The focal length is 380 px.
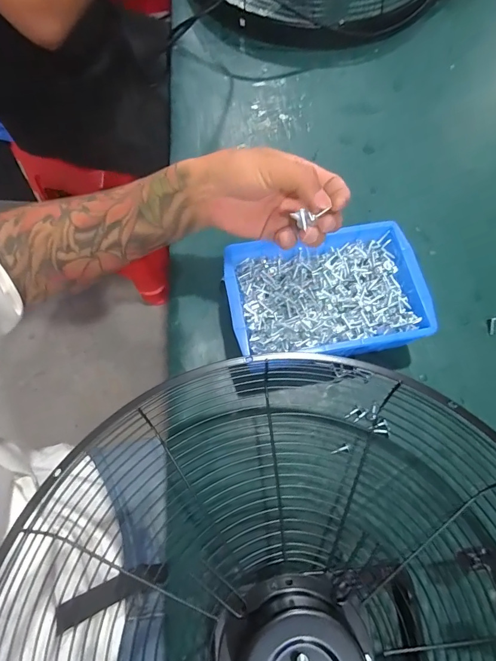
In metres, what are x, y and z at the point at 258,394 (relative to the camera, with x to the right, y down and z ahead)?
(0.011, 0.067, 0.397)

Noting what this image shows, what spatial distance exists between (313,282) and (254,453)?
0.194 metres

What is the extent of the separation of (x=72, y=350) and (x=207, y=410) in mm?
975

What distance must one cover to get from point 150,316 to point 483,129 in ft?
3.259

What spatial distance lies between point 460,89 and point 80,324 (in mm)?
1147

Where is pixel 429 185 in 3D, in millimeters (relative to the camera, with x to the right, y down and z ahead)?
(246, -197, 511)

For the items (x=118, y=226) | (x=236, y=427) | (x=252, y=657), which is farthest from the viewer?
(x=236, y=427)

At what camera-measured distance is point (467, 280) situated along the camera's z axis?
46.4cm

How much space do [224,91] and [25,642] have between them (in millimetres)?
692

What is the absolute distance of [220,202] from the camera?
34.3 cm

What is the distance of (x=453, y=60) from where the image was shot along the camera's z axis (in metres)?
0.599

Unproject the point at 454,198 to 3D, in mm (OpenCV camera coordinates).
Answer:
(276, -176, 503)

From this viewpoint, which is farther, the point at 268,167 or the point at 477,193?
the point at 477,193

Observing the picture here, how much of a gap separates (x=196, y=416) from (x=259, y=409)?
6.6 centimetres

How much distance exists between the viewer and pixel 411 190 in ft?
1.667

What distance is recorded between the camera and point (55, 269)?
36.0 cm

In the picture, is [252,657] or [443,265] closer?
[252,657]

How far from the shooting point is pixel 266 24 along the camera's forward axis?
0.603 metres

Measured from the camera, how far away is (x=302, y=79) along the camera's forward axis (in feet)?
1.913

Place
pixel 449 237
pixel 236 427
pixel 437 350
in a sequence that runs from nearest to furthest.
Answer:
pixel 236 427 → pixel 437 350 → pixel 449 237

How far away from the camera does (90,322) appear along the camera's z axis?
123.4cm

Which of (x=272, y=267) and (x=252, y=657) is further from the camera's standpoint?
(x=272, y=267)

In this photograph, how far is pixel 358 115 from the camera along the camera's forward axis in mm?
560
